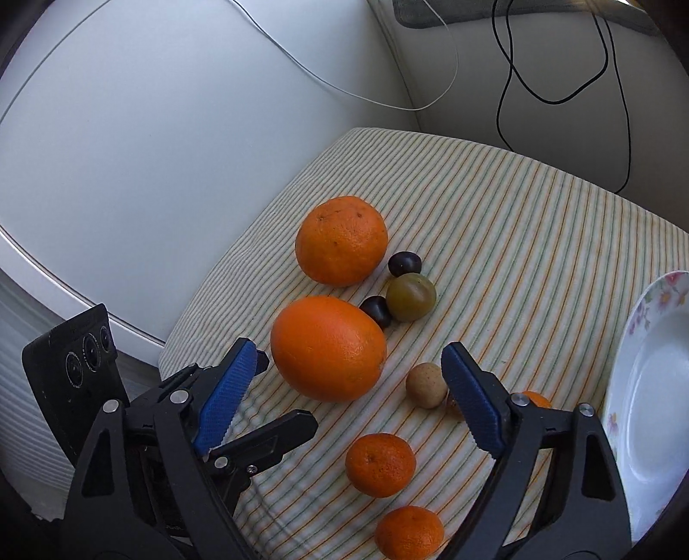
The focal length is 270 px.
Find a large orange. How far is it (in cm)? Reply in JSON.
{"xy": [328, 349], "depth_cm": 13.3}
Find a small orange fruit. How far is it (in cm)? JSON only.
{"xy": [379, 462], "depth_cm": 10.9}
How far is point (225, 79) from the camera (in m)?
0.232
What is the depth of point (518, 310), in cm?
14.8
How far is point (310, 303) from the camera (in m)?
0.154
